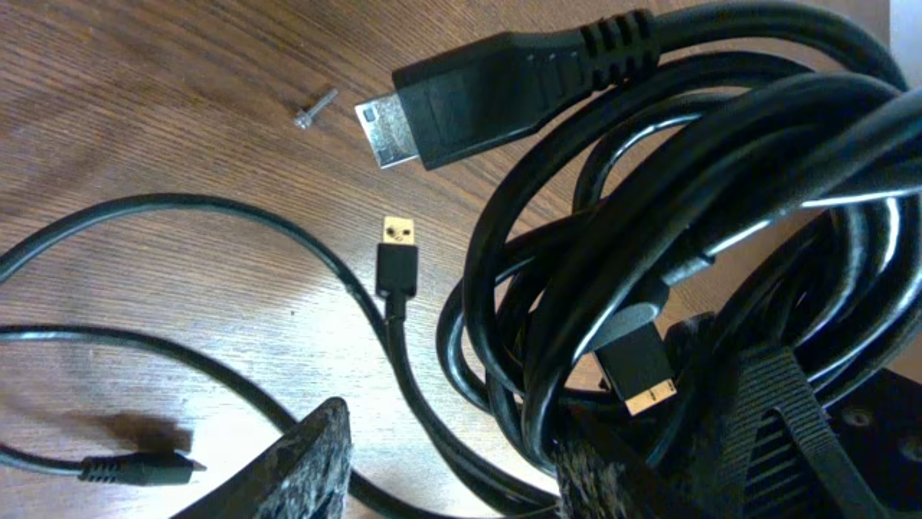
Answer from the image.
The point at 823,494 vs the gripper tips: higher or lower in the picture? lower
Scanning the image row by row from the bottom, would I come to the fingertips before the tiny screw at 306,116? yes
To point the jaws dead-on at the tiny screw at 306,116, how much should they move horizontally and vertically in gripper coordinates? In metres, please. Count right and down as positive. [-0.065, -0.040]
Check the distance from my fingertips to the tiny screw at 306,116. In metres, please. 0.153
